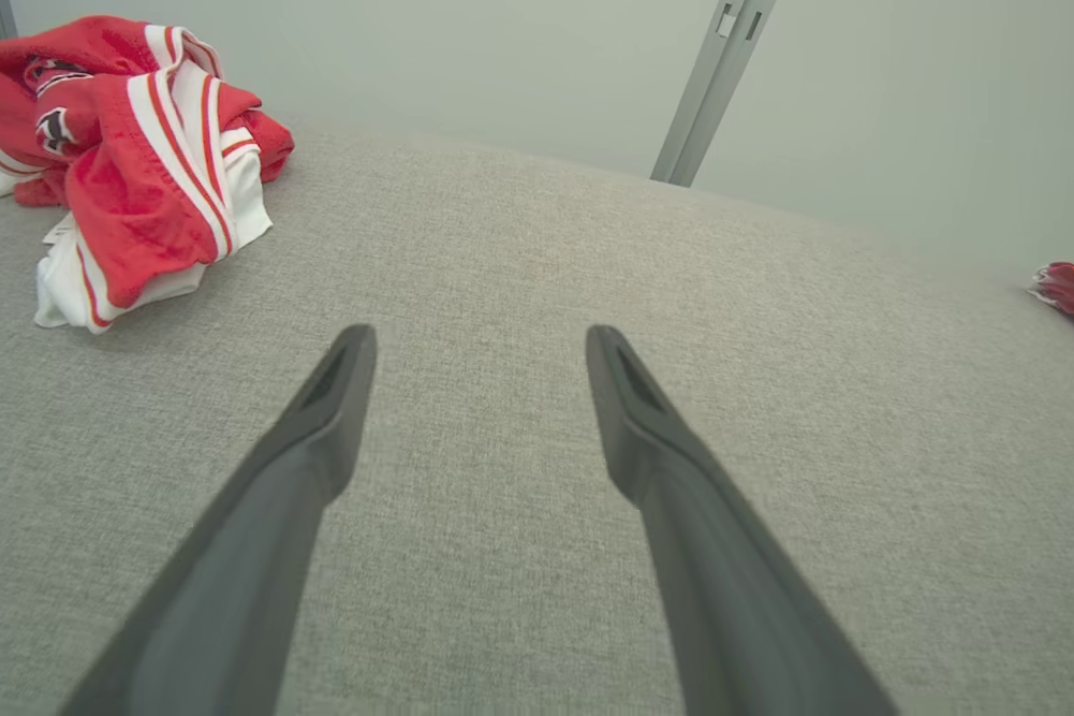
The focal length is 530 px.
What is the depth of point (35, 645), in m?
0.14
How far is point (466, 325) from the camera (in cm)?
24.7
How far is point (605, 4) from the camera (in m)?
0.58
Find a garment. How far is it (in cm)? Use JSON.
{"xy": [131, 140], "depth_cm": 21.1}
